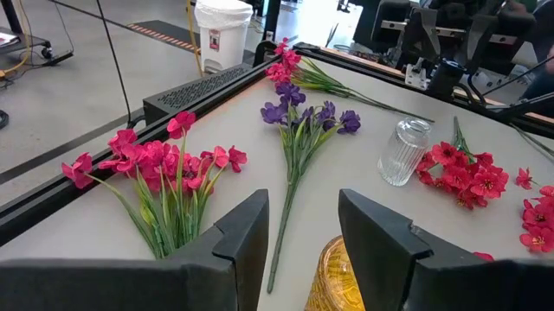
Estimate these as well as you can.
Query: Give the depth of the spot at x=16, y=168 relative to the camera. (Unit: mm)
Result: 1420
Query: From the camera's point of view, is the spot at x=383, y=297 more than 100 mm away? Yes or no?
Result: no
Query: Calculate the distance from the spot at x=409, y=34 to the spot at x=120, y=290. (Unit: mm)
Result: 443
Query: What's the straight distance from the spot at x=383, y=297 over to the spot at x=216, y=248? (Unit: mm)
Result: 45
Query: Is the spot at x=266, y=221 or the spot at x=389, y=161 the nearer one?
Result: spot at x=266, y=221
